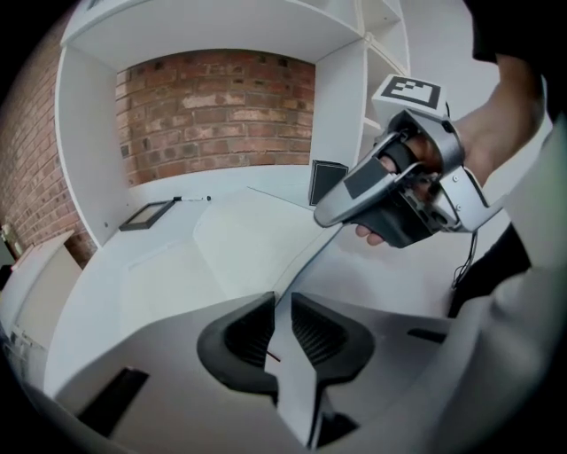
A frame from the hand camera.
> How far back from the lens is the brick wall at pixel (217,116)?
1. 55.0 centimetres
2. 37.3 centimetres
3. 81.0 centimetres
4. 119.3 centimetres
2
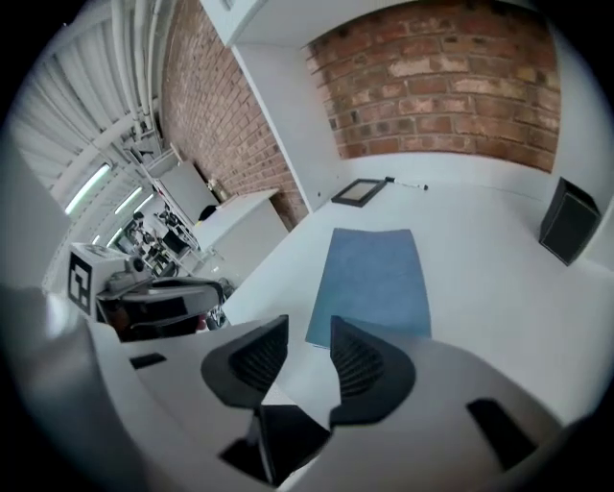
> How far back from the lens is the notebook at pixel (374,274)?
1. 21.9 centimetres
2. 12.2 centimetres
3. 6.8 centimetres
1
